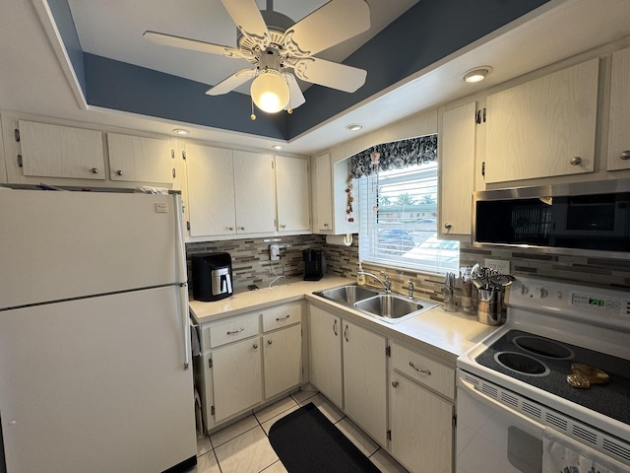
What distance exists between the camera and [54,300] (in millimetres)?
1199

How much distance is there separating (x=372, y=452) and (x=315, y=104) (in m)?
2.43

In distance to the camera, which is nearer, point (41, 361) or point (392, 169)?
point (41, 361)

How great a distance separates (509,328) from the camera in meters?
1.37

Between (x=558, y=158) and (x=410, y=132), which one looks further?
(x=410, y=132)

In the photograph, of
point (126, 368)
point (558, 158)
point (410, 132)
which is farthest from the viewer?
point (410, 132)

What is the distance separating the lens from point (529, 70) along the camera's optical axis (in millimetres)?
1171

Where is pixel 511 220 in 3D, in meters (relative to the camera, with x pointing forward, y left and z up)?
(1.21, -0.92, 0.08)

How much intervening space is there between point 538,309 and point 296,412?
1778 mm

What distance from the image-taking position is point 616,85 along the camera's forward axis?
0.97 metres

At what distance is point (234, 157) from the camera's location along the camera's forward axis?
7.17 feet

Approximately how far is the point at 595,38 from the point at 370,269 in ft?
6.06

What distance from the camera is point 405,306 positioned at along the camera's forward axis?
6.41ft

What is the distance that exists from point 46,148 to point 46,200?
61 centimetres

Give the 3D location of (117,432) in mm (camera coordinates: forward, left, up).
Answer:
(1357, 1042, -1031)

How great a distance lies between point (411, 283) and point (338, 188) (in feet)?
3.52

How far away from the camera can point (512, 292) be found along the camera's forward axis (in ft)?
4.53

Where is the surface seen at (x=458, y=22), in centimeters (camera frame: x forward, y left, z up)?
(109, -61, 91)

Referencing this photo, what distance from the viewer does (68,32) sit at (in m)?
1.17

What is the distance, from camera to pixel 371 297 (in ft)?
7.08

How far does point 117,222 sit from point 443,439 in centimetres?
195

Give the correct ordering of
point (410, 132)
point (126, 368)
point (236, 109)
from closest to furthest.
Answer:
1. point (126, 368)
2. point (410, 132)
3. point (236, 109)

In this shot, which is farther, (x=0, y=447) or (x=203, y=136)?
(x=203, y=136)
